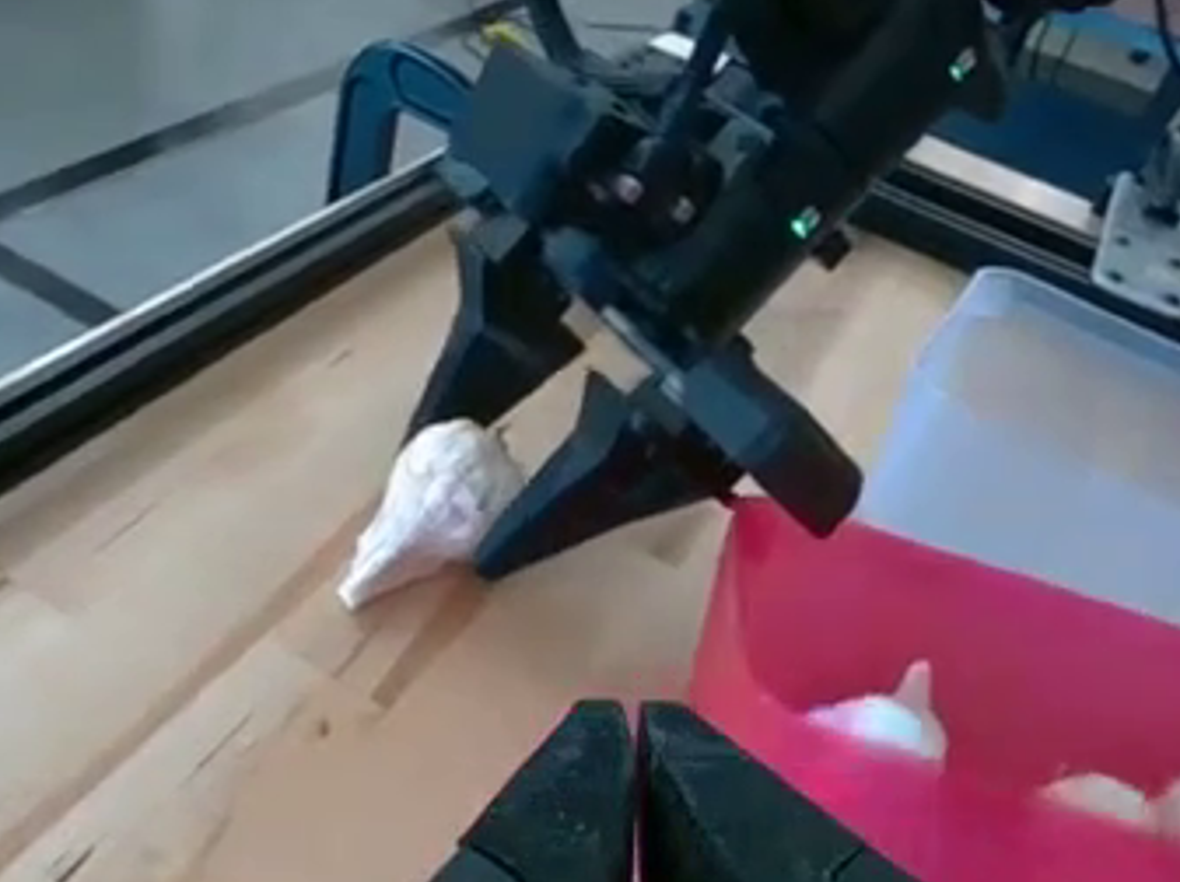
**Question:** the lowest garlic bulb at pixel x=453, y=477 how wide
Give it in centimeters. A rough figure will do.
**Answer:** 3 cm wide.

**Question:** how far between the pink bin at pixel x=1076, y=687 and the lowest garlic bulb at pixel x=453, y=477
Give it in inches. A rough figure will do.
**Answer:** Roughly 7 in in a straight line.

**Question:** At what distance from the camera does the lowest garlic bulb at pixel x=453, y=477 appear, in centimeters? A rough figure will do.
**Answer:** Its depth is about 35 cm.

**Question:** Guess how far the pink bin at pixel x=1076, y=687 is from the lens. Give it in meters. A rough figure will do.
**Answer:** Roughly 0.32 m from the viewpoint.

